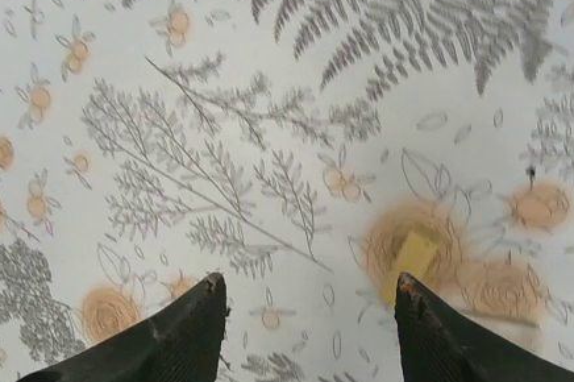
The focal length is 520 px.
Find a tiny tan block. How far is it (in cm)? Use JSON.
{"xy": [416, 254], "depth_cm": 20.5}
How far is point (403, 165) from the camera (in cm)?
22.3
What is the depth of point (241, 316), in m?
0.261
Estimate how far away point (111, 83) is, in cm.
26.4
